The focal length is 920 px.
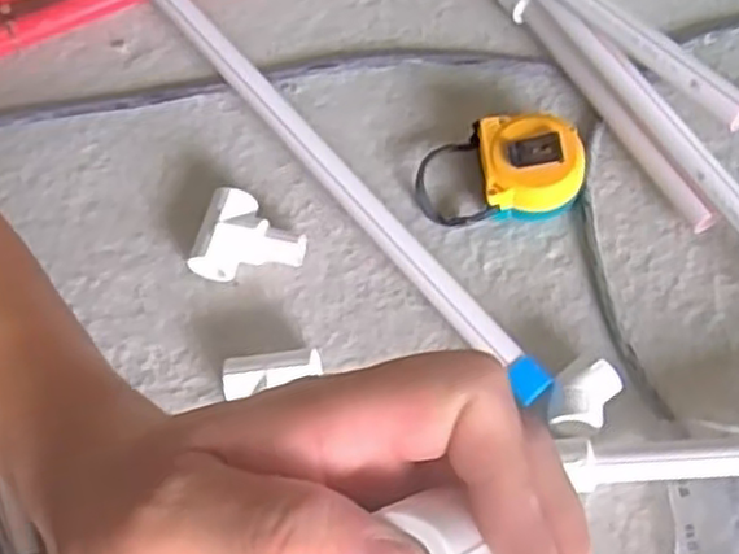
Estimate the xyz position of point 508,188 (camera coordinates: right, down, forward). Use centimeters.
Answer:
(8.5, -5.4, 55.8)

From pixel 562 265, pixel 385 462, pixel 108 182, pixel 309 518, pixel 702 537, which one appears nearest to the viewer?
pixel 309 518

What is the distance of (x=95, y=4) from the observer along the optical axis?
26.57 inches

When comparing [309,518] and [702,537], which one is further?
[702,537]

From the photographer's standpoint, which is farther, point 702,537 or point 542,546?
point 702,537

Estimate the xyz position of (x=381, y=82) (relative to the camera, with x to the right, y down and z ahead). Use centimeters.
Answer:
(0.9, -13.5, 64.2)

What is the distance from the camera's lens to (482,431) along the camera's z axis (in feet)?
0.713

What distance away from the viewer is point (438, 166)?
605 mm

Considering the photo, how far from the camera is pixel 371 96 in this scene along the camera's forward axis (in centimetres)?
63.9

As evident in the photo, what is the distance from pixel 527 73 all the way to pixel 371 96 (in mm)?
108

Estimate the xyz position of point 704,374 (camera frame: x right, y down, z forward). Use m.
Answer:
(0.197, 0.057, 0.530)

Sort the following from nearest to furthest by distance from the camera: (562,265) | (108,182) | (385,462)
1. (385,462)
2. (562,265)
3. (108,182)

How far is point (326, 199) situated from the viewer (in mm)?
606

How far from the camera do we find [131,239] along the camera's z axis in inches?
23.85

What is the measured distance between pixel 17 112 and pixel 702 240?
471mm

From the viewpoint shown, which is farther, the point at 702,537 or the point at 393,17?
the point at 393,17

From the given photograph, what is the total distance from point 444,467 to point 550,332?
337mm

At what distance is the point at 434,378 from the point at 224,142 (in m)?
0.445

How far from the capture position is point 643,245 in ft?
1.873

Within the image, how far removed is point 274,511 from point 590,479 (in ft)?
1.069

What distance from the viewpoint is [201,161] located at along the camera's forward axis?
0.629 metres

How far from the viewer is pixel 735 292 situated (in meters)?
0.551

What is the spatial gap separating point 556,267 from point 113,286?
0.926ft
